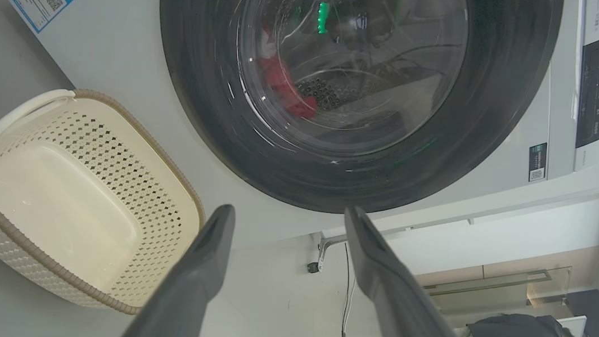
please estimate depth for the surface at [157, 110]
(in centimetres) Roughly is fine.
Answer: That's 42 cm.
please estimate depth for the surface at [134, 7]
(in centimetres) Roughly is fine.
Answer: Depth: 34 cm.
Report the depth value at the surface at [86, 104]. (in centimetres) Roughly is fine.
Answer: Around 37 cm.
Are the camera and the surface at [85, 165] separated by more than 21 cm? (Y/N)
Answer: Y.
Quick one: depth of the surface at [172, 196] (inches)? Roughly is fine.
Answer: About 18 in from the camera.
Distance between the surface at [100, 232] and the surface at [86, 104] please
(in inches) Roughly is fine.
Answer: Straight line: 8 in.
